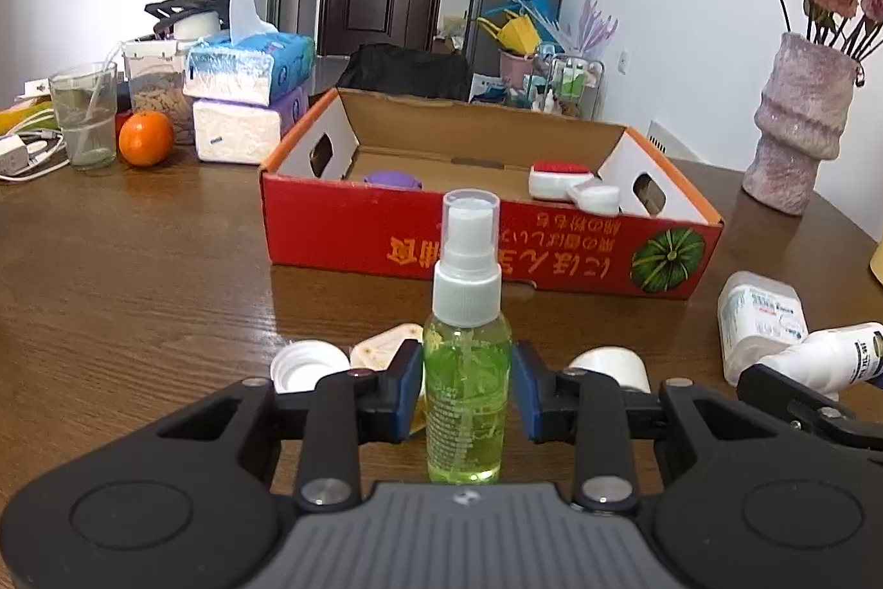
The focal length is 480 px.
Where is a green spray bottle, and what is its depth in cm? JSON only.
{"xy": [468, 370], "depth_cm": 14.3}
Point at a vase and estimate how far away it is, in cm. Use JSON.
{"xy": [799, 126], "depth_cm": 50.1}
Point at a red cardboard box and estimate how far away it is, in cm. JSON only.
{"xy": [557, 252], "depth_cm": 32.0}
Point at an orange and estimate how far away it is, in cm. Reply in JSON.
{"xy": [145, 139], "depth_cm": 40.1}
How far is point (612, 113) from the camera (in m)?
1.891
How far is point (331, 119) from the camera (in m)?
0.435
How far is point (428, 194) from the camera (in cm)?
29.1
